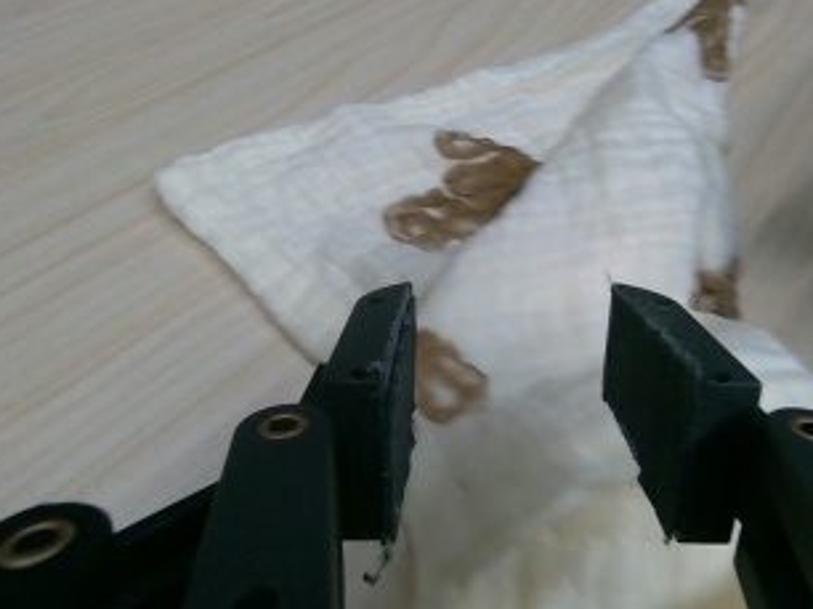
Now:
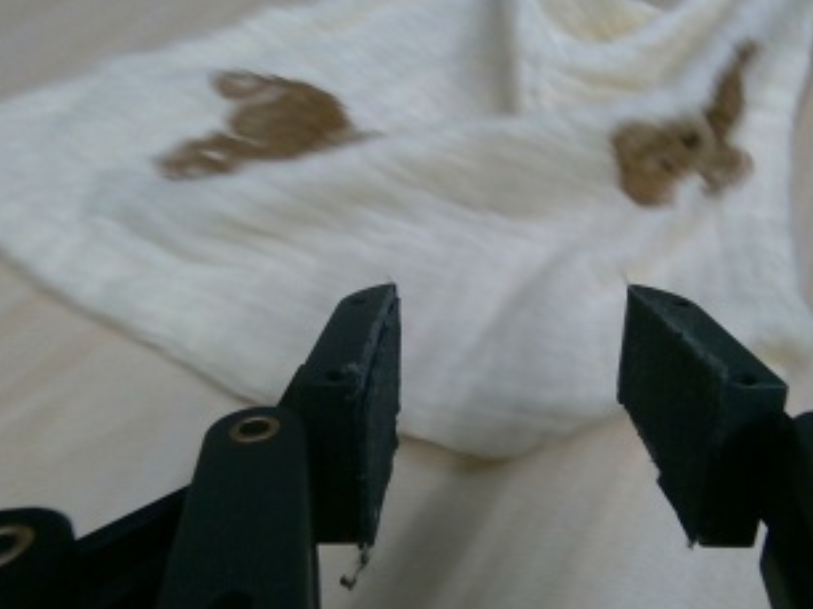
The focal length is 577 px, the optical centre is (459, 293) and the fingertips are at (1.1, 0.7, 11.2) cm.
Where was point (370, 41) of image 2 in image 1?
[572, 110]
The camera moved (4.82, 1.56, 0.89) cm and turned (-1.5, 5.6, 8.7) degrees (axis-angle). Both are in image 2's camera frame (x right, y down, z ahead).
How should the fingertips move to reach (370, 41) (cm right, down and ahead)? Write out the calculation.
Match in image 1: (572, 110)
Lens distortion: small
Corrected for the turn = (572, 110) rotated by (1.5, -5.6, -8.7) degrees = (485, 85)
Parallax in x = 485 - 370 = 115 px
Pixels from centre = 485 - 459 = 26 px
Depth = (focal length * move right - pixels from centre * move ahead) / parallax = (577 * 4.82 - 26 * 0.89) / 115 = (2781.14 - 23.14) / 115 = 2758 / 115 = 24.0 cm
Right of the camera = (x - centre x) * depth / focal length = (370 - 459) * 24.0 / 577 = -3.7 cm
Down from the camera = (y - centre y) * depth / focal length = (41 - 293) * 24.0 / 577 = -10.5 cm
From the fingertips = (right, down, depth) - fingertips = (-3.7, -10.5, 24.0) - (1.1, 0.7, 11.2) = (-4.8, -11.2, 12.8) cm
Between the fingers? no
